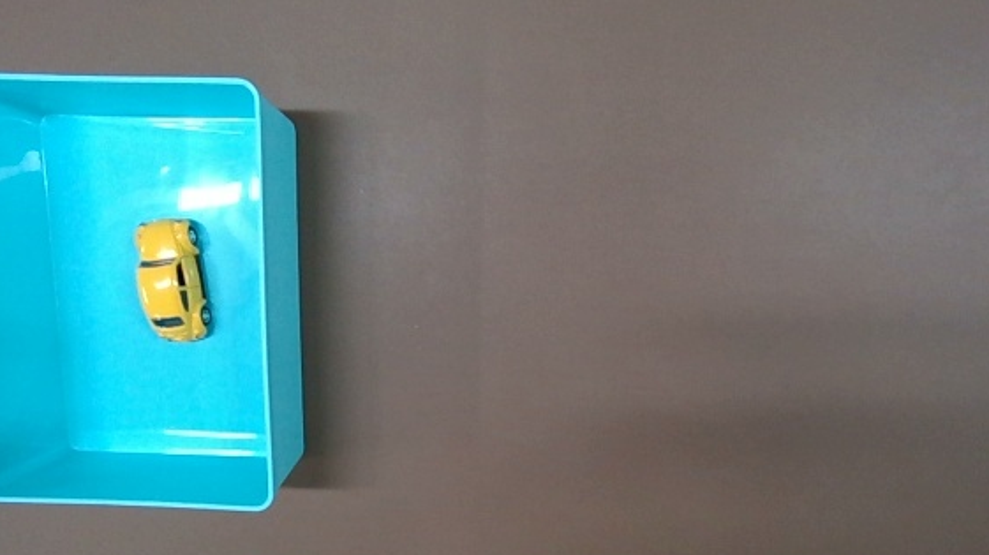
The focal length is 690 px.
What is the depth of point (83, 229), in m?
0.590
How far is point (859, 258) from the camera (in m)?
0.586
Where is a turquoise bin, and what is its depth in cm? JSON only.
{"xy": [286, 282], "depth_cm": 56.7}
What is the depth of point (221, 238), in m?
0.590
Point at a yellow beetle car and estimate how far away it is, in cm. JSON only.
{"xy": [173, 279], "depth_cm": 56.5}
